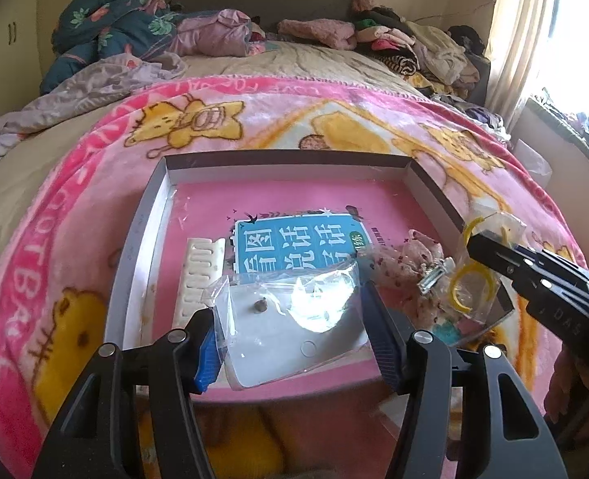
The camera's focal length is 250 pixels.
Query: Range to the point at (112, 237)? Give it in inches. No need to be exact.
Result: 8 in.
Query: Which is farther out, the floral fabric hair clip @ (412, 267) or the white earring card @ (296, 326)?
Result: The floral fabric hair clip.
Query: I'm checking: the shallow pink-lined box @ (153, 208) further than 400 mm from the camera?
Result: No.
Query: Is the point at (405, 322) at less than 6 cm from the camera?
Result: No.
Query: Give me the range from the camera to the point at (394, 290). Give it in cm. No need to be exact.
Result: 18 cm.
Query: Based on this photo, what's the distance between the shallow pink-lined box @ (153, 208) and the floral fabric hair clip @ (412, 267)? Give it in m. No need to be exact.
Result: 0.23 m.
